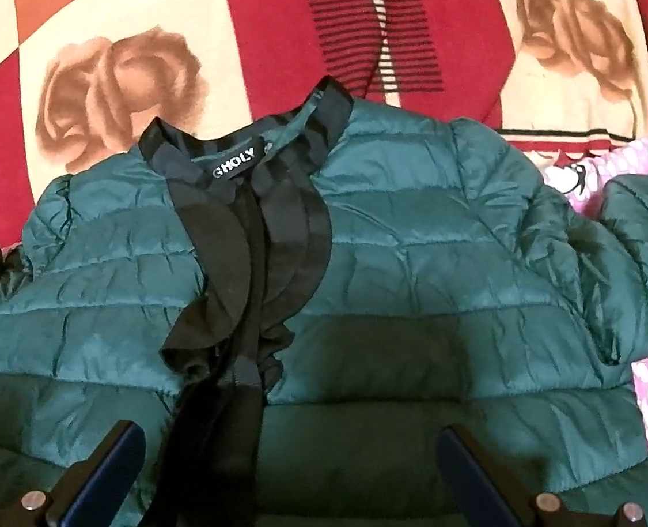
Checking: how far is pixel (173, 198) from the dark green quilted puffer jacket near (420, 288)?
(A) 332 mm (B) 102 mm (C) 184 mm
(C) 184 mm
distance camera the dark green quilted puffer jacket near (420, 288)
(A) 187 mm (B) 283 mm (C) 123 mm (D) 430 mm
(A) 187 mm
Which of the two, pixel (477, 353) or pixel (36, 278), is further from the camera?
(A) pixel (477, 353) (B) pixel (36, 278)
(B) pixel (36, 278)
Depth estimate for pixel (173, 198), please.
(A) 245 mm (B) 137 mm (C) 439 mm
(A) 245 mm
